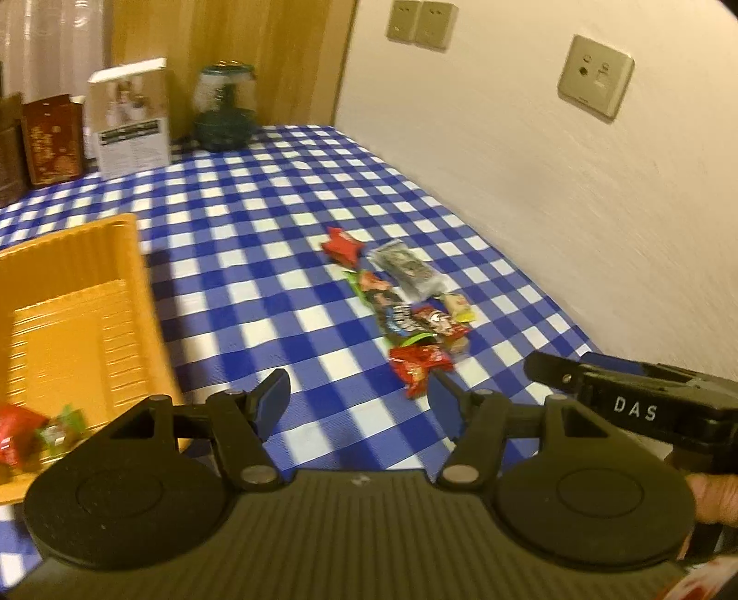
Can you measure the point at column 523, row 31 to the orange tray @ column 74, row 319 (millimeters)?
635mm
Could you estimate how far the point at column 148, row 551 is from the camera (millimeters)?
34mm
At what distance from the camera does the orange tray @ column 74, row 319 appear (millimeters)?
258mm
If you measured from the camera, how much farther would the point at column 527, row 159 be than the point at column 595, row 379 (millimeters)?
262mm
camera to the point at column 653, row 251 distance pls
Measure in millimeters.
276mm
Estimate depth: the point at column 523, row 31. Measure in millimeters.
323mm
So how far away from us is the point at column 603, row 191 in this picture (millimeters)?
317mm
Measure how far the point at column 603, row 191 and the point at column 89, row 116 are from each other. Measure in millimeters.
738mm
